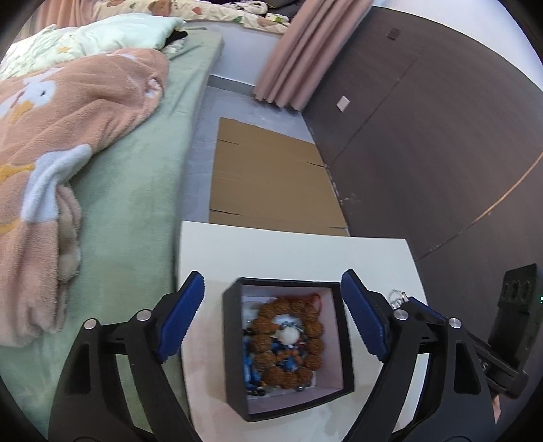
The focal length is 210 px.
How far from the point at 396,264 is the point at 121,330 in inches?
16.61

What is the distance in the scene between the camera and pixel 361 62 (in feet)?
3.22

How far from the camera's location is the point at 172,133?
30.5cm

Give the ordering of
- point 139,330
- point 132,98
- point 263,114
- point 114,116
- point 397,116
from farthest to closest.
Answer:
1. point 263,114
2. point 397,116
3. point 132,98
4. point 114,116
5. point 139,330

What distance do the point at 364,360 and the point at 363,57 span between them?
1.53 meters

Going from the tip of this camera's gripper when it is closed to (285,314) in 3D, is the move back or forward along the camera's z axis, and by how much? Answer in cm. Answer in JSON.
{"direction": "forward", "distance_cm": 7.2}

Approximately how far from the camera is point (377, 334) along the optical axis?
6.6cm

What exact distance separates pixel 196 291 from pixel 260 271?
0.14 meters

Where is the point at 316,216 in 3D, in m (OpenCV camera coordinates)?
(0.217, -0.009, 1.007)

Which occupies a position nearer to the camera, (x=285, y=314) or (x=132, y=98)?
(x=285, y=314)

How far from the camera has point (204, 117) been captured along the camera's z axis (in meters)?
1.09

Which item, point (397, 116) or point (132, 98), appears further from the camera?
point (397, 116)

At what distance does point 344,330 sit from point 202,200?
72.7cm

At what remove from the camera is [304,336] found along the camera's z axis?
19.0 centimetres

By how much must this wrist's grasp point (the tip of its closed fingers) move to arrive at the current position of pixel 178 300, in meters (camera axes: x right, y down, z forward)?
(-0.041, 0.002, -0.049)

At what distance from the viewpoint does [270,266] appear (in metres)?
0.24

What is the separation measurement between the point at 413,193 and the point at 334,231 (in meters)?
0.43

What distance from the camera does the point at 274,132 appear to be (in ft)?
4.20

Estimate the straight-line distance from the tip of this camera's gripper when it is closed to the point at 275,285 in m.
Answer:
0.05

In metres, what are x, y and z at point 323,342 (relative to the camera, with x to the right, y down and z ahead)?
(0.054, 0.131, 0.187)

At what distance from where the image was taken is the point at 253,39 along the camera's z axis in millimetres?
1067

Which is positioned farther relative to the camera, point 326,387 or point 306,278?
point 306,278

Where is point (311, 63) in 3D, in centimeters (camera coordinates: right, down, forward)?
(28.3, -111.2, 118.7)

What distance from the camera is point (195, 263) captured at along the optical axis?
0.669 feet

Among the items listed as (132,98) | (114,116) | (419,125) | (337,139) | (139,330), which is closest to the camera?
(139,330)

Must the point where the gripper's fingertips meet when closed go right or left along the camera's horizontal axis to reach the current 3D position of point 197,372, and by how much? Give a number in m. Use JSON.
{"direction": "left", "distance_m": 0.068}

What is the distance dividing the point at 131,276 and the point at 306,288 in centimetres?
17.5
